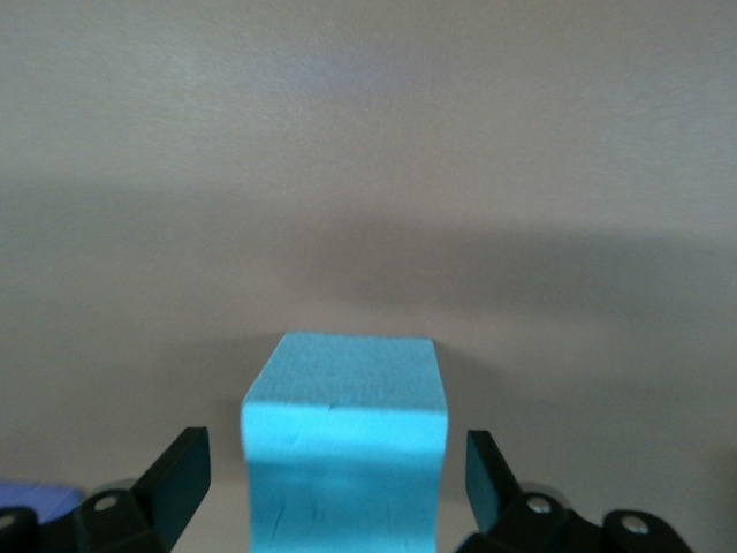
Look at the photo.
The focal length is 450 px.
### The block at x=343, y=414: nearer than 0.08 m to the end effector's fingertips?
yes

